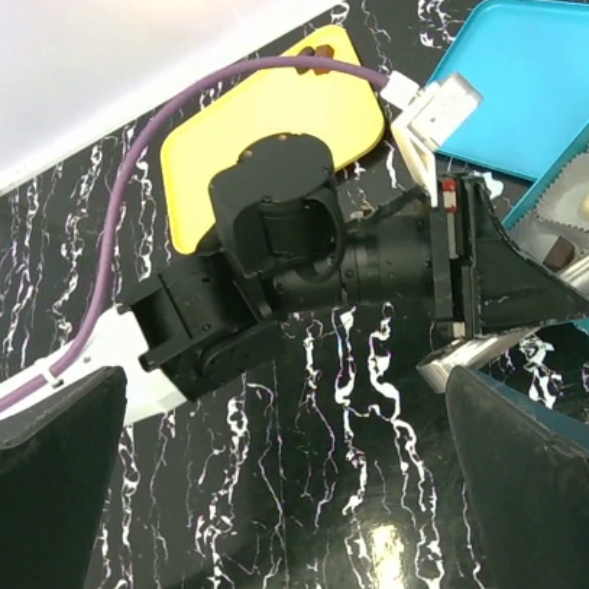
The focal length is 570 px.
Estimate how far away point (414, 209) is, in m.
0.359
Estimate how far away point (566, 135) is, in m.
0.522
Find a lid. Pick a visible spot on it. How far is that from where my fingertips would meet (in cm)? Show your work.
Where the fingertips would meet: pixel (284, 379), depth ≈ 14.9 cm
Lid: pixel (543, 61), depth ≈ 56.2 cm
Ahead = object depth − fingertip depth = 56.2 − 14.9 = 41.3 cm
Right of the fingertips ≈ 25.4 cm
Down from the fingertips ≈ -26.4 cm
Total distance = √(ahead² + right² + down²) = √(41.3² + 25.4² + (-26.4)²) = 55.2 cm
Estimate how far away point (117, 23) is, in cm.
78.4
